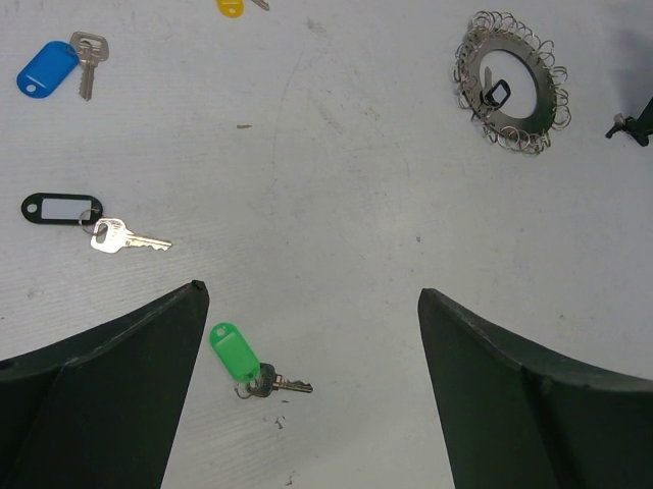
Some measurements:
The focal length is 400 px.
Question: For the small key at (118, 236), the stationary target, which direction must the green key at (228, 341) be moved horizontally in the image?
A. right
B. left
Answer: B

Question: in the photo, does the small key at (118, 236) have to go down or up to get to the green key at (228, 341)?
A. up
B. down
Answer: B

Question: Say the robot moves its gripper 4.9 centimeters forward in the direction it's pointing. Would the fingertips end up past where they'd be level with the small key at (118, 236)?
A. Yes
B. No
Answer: B

